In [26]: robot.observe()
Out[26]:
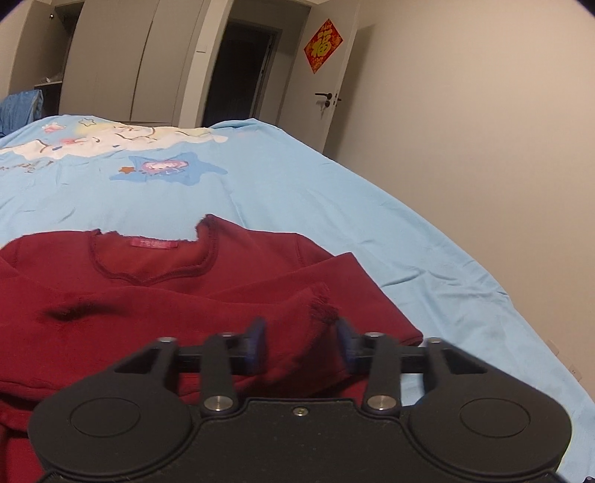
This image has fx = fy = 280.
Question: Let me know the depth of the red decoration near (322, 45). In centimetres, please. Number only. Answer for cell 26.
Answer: 187.6

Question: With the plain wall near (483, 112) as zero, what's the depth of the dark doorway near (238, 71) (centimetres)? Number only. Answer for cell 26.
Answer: 217.3

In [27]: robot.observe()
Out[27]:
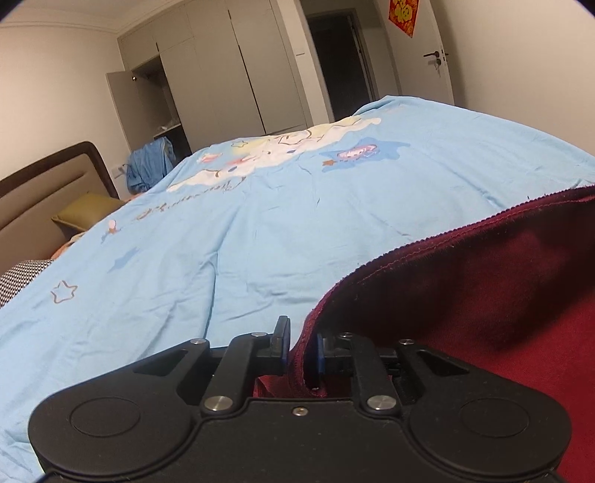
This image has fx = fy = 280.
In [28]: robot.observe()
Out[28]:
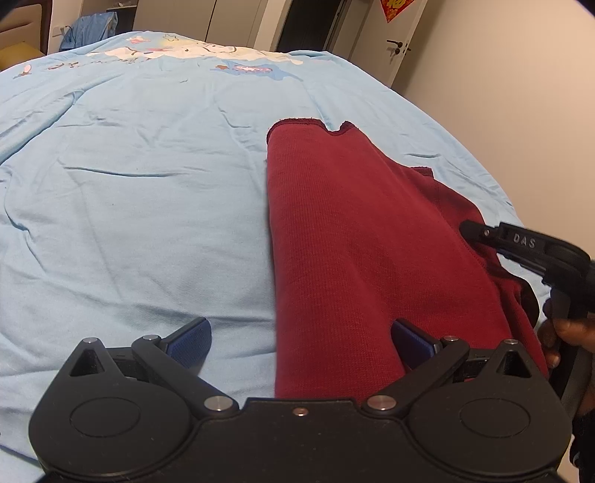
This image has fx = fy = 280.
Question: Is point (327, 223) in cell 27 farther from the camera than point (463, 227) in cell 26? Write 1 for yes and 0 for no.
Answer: 0

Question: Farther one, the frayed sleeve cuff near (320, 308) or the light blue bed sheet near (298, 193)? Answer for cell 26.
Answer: light blue bed sheet

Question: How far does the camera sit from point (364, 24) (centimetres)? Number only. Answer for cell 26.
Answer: 191.4

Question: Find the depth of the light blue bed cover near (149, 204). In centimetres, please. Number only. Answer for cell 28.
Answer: 18.2

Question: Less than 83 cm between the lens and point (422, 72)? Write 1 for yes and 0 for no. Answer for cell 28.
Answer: 0

